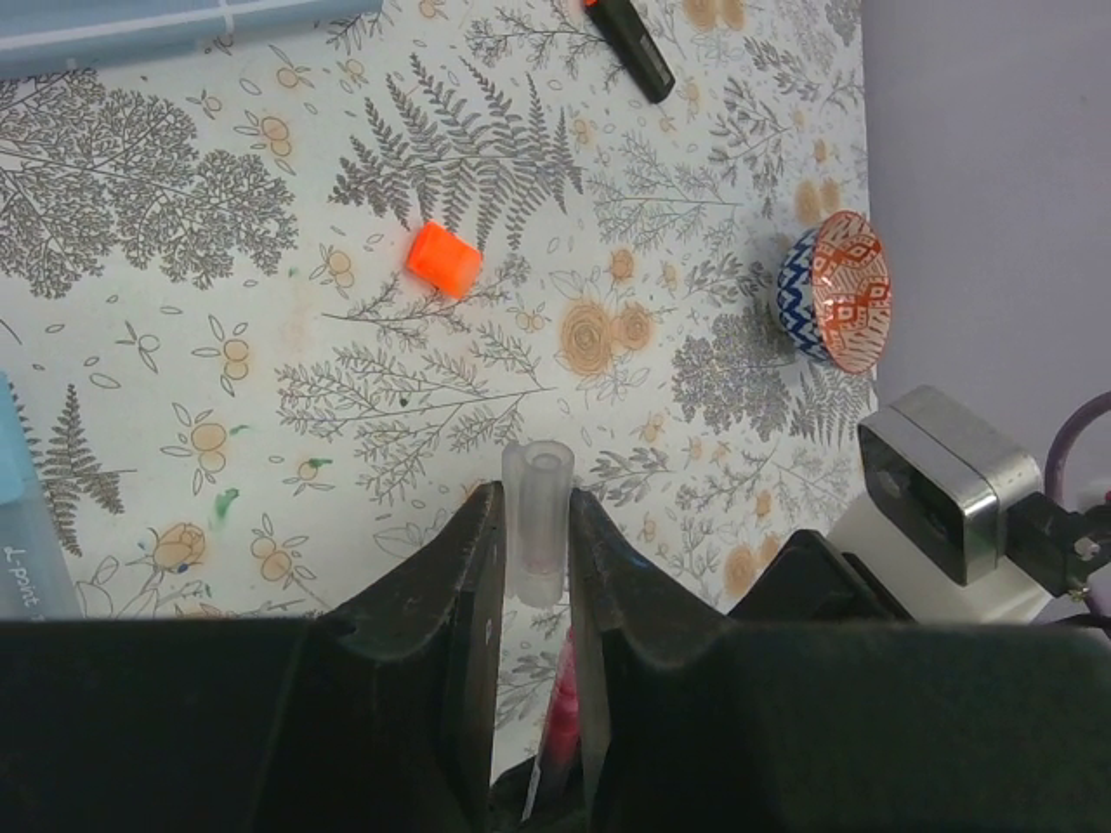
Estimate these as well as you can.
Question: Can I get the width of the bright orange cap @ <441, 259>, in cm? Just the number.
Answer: 3.2

